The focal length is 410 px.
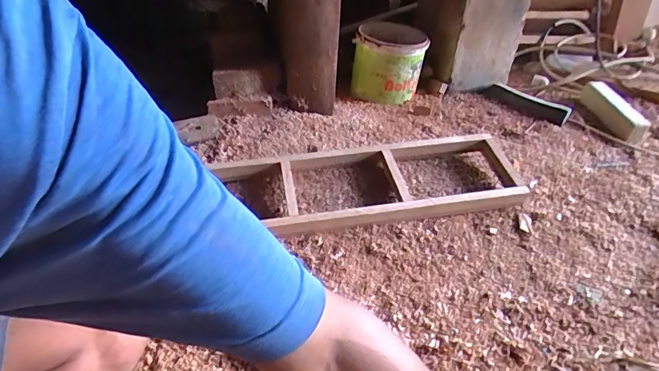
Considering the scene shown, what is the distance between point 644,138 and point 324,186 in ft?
2.64

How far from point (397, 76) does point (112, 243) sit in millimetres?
876

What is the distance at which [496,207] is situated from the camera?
0.73m

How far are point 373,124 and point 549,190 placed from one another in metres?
0.38

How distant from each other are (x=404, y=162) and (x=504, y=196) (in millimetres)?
193

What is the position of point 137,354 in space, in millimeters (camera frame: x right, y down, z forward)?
(-208, 183, 442)

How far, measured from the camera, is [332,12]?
77.6 cm

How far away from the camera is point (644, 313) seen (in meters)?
0.59

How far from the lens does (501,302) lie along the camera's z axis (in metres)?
0.59

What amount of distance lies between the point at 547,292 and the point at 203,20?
107.6cm

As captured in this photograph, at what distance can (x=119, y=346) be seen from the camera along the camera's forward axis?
0.42 m

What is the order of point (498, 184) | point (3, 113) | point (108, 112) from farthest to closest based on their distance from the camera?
point (498, 184) → point (108, 112) → point (3, 113)

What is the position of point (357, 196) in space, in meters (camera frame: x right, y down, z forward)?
(0.051, 0.020, 0.732)

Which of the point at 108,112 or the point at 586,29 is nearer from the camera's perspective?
the point at 108,112

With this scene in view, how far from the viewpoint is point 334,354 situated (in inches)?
10.30

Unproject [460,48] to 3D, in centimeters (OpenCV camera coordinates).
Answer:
(32.4, -33.9, 101.0)

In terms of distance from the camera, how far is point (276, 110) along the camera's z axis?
0.88m

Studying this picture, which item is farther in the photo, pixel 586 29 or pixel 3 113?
pixel 586 29

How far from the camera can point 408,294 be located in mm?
598

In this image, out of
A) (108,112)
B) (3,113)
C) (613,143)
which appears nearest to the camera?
(3,113)

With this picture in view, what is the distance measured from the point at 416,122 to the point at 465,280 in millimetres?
429

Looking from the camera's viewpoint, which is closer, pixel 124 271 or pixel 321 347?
pixel 124 271

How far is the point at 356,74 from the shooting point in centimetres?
104.2
